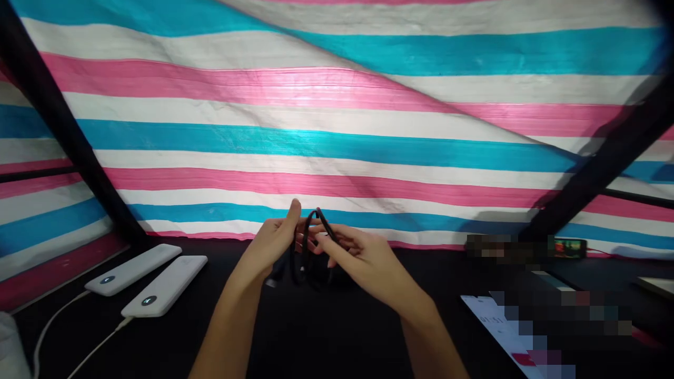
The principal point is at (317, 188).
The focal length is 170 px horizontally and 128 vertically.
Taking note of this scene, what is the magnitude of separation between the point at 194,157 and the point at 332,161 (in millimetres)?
360

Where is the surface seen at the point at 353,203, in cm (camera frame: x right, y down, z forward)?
(10.2, 5.6, 47.6)

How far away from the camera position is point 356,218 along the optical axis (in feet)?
1.719

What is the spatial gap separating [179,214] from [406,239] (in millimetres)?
768

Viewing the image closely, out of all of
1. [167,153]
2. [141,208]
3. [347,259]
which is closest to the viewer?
[347,259]

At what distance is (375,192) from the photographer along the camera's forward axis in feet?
1.494

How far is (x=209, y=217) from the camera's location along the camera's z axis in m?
0.573

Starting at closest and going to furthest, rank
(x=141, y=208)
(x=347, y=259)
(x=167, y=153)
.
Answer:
(x=347, y=259), (x=167, y=153), (x=141, y=208)

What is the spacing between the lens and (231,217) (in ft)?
1.868

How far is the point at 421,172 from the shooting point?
16.15 inches

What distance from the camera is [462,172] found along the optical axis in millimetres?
407

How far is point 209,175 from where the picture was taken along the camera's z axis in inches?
18.36

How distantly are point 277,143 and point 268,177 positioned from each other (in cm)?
12.2

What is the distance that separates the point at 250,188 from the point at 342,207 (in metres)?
0.274

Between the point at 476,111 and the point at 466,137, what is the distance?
4.52 inches

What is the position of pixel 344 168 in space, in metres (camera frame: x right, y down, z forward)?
(0.069, -0.071, 0.435)

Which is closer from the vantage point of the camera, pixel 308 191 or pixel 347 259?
pixel 347 259

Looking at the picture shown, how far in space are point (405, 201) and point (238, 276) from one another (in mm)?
478

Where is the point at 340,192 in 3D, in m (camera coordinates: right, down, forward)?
(0.062, 0.013, 0.454)

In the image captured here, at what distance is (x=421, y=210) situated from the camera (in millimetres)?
503

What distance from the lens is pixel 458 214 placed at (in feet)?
1.654
